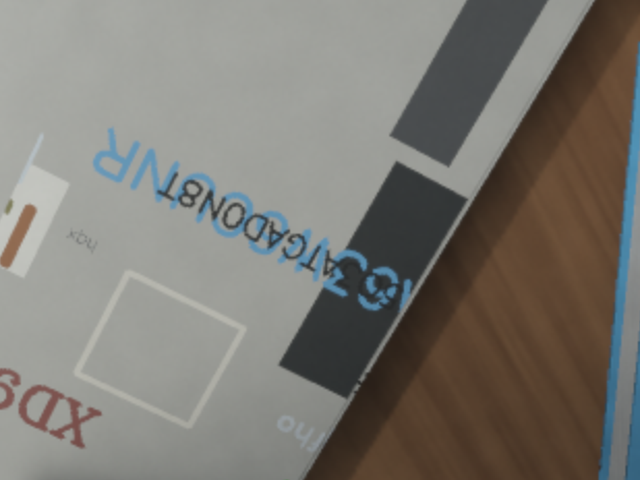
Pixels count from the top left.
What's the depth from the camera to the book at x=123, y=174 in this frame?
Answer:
Close to 14.9 cm.
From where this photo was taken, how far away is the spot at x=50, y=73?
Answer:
It's about 14.4 cm away.
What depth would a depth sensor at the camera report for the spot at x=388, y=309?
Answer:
Maybe 15.7 cm.
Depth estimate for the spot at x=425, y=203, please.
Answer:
Approximately 15.2 cm.
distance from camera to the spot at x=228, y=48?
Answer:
The camera is 14.4 cm from the spot at x=228, y=48.
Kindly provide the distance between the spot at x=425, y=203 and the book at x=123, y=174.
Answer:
That's roughly 4.6 cm.
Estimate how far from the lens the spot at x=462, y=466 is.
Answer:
18.9 cm.
